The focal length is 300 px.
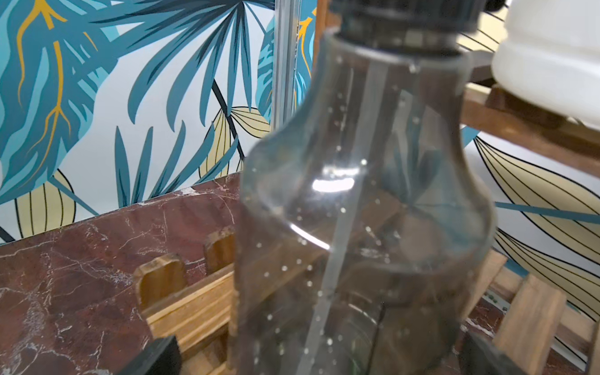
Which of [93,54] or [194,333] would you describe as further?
[93,54]

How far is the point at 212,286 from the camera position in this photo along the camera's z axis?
7.06 inches

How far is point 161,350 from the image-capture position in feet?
0.296

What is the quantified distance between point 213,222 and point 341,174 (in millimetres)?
407

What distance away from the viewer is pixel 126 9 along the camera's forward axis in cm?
40.7

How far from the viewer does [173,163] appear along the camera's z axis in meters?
0.551

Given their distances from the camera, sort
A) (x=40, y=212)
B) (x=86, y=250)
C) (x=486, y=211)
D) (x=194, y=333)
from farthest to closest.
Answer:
(x=40, y=212), (x=86, y=250), (x=194, y=333), (x=486, y=211)

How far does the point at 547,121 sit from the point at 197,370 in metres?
0.172

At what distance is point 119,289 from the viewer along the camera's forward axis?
0.348 m

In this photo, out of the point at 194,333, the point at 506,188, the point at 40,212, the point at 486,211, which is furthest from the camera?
the point at 40,212

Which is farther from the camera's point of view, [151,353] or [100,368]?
[100,368]

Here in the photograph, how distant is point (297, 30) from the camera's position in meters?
0.548

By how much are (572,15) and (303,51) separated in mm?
521

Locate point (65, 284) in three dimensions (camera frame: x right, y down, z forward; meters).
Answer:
(-0.254, 0.098, 0.349)

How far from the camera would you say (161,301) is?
0.553 ft

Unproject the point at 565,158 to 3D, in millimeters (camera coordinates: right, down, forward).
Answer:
(90, -9, 97)

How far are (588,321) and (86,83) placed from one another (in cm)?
55.9

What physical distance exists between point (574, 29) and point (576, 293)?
376 mm

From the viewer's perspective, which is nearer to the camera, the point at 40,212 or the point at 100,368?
the point at 100,368

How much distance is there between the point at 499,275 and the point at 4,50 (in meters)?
0.533

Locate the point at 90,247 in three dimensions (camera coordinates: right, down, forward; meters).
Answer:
(-0.258, 0.069, 0.393)

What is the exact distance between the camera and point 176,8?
0.442m

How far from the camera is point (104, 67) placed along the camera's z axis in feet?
1.382
